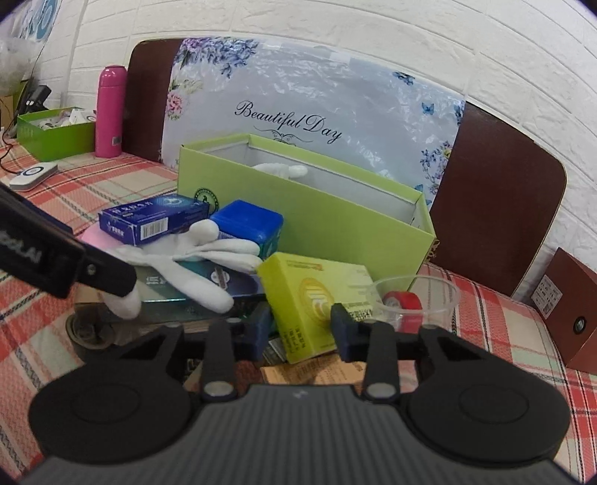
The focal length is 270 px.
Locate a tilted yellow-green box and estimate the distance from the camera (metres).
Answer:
(317, 302), 0.147 metres

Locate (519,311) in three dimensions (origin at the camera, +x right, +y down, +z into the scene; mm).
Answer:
(332, 106, 311)

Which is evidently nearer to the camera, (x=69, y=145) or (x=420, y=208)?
(x=420, y=208)

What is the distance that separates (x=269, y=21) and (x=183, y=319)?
455 mm

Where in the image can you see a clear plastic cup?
[417,298]

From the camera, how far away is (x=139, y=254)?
179 millimetres

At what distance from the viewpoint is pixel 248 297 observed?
0.602ft

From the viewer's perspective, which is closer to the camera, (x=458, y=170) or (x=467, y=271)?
(x=458, y=170)

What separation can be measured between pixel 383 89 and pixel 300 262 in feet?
0.99

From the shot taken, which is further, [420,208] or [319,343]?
[420,208]

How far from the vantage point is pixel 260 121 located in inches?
15.74

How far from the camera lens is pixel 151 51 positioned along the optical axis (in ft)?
1.35

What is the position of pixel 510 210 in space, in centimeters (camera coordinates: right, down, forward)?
(31.7, -4.6, 32.6)

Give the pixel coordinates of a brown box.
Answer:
[567, 305]

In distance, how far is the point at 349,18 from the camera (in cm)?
31.5

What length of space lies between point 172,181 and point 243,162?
0.12 meters

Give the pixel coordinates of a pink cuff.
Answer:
[97,237]

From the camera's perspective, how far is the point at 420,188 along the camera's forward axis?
0.36 m

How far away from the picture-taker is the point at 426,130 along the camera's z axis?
0.33 meters

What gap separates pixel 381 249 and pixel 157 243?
19.8 centimetres

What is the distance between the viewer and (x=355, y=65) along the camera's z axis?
1.071 ft

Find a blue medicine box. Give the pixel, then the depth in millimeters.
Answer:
(153,218), 215 millimeters

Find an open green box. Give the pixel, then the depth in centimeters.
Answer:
(298,208), 25.8 centimeters
